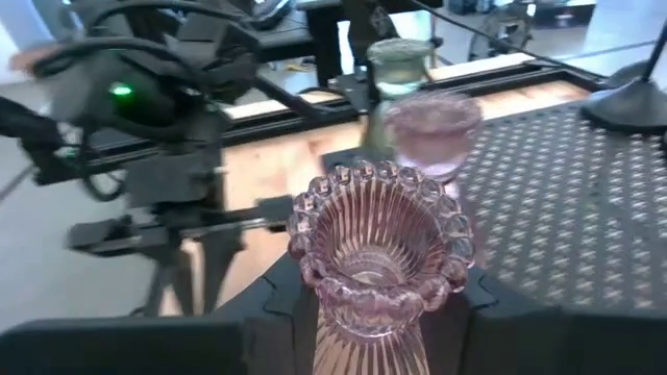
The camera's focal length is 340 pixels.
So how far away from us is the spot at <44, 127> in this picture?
559 millimetres
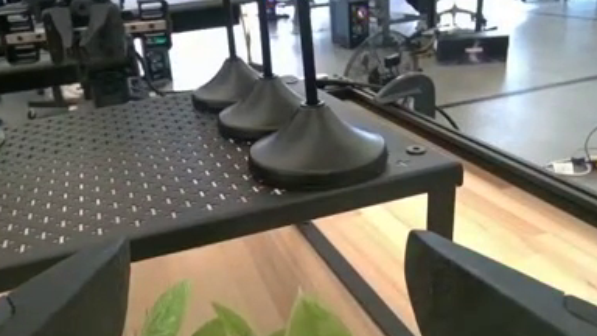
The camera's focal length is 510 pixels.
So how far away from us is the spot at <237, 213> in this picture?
217 millimetres
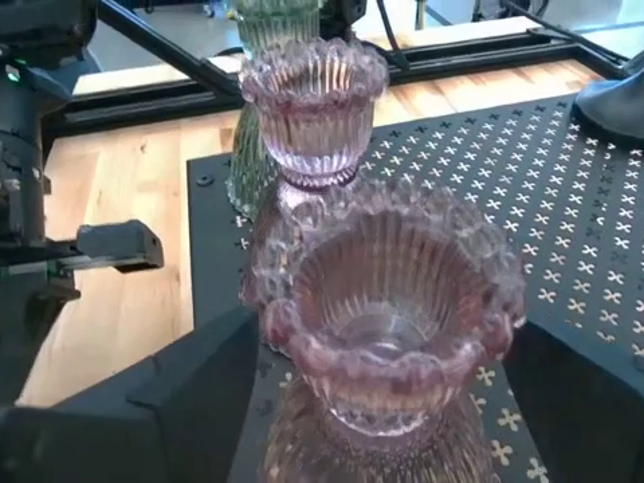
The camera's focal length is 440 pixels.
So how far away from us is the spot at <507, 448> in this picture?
130 millimetres
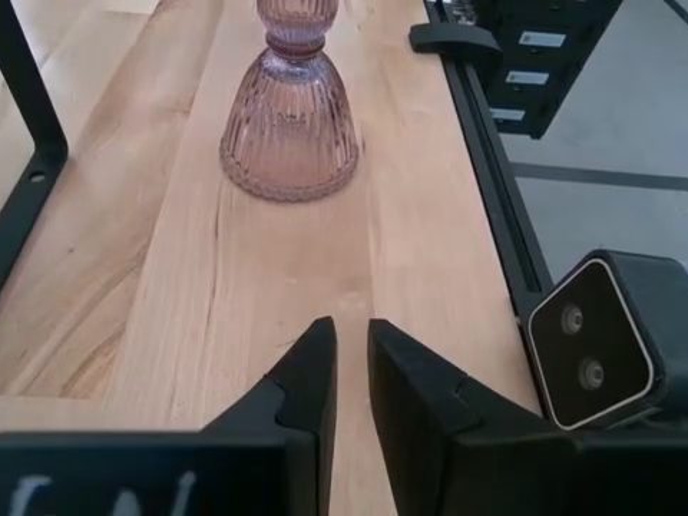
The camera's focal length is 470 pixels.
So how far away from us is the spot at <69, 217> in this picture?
193 millimetres
